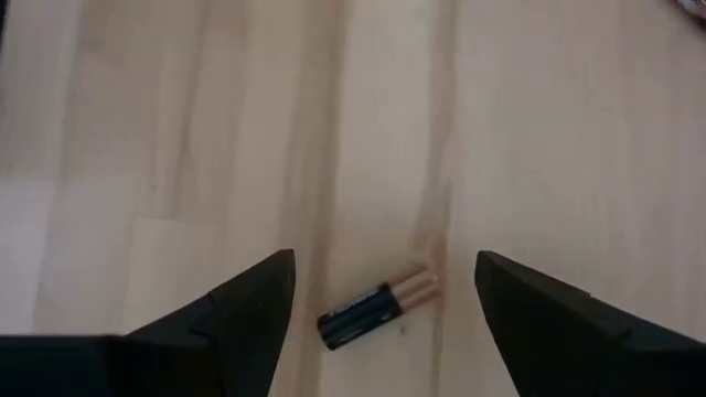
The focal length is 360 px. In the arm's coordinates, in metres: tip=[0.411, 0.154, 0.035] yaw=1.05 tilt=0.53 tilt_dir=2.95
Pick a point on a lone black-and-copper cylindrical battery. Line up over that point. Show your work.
Lone black-and-copper cylindrical battery: pixel (378, 309)
Where the gripper would land: (398, 258)
Gap right in the image: about -0.007 m
Gap up in the image: about -0.019 m
Image right, in the arm's axes = (cos(yaw), sin(yaw)) = (cos(1.05), sin(1.05)) = (0.498, 0.867)
Image up, in the arm's axes = (-sin(yaw), cos(yaw)) = (-0.867, 0.498)
Move = gap right * image right + gap up * image up = -0.007 * (0.498, 0.867) + (-0.019) * (-0.867, 0.498) = (0.013, -0.016) m
New position = tip + move = (0.411, 0.154) + (0.013, -0.016) = (0.424, 0.138) m
Distance to move = sqrt(0.013^2 + (-0.016)^2) = 0.021 m
Lined up before moving (within 0.02 m)? 0.021 >= 0.02, so no
